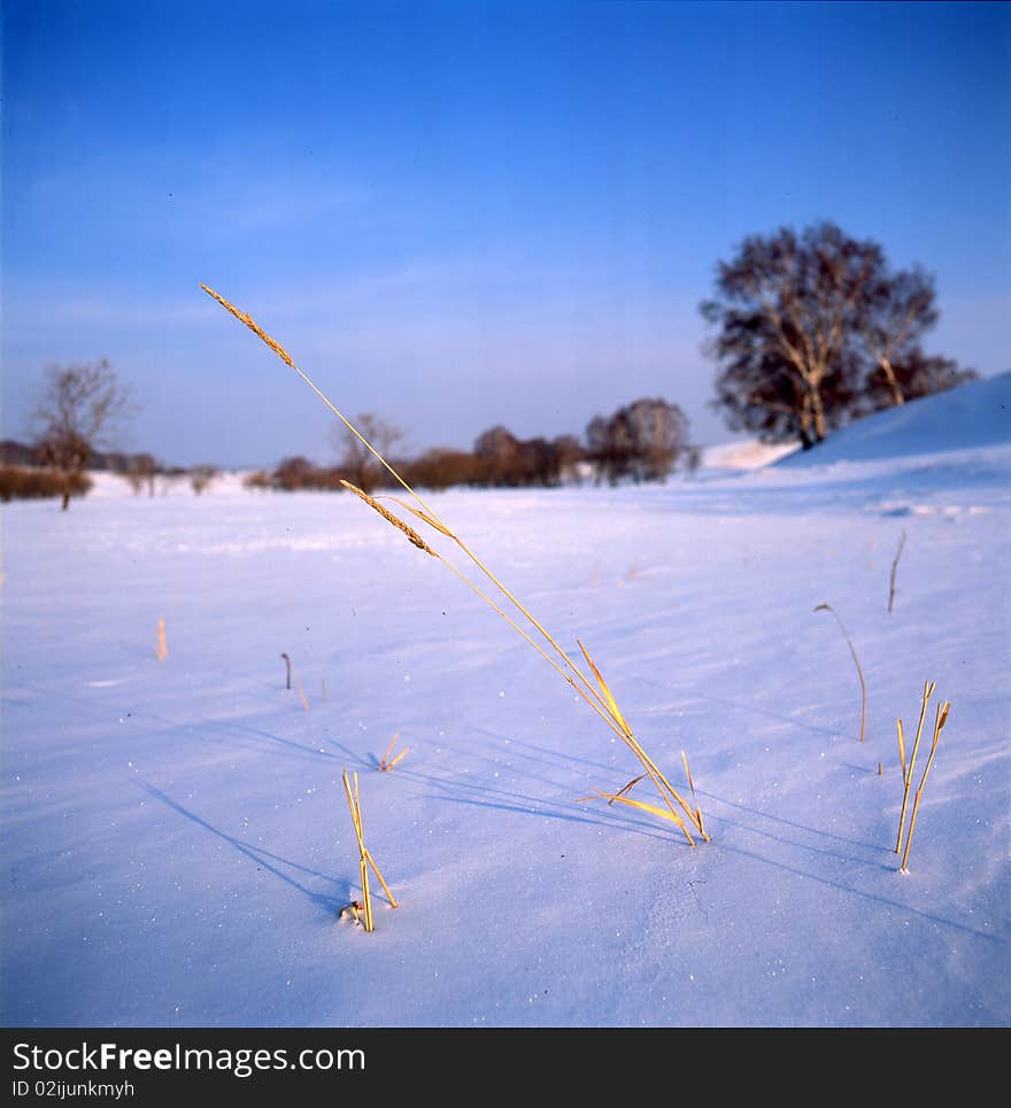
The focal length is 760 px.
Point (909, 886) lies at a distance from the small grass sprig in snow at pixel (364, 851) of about 34.1 cm.
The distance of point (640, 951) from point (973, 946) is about 18.7 cm.
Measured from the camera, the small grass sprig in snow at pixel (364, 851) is 46.2 cm away.
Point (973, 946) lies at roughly 42.7 cm from the camera.
